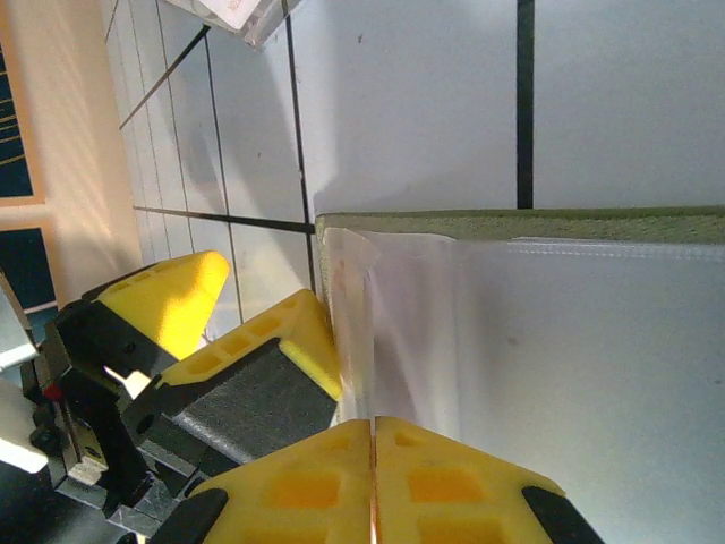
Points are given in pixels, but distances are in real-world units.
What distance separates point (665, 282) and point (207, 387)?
0.113 metres

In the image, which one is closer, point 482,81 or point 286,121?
point 482,81

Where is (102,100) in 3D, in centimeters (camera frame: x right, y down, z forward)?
(-36.5, -24.8, 62.3)

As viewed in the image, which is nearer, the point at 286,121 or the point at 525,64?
the point at 525,64

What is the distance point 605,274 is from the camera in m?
0.079

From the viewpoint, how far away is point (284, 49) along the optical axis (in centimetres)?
16.5

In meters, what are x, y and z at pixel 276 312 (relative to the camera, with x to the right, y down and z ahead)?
(-0.030, 0.012, 0.158)

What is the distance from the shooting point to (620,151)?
0.243ft

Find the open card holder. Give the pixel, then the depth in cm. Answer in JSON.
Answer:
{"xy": [566, 340], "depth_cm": 8.8}

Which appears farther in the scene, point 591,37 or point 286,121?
point 286,121

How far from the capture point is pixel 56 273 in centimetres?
62.4

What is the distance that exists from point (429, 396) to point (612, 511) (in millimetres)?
46

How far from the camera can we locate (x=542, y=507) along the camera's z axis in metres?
0.057

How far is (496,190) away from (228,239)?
200 millimetres

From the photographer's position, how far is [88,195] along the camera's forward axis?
2.073 feet

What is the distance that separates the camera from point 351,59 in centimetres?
13.2

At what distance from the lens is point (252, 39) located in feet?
0.579

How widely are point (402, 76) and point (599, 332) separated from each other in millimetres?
77
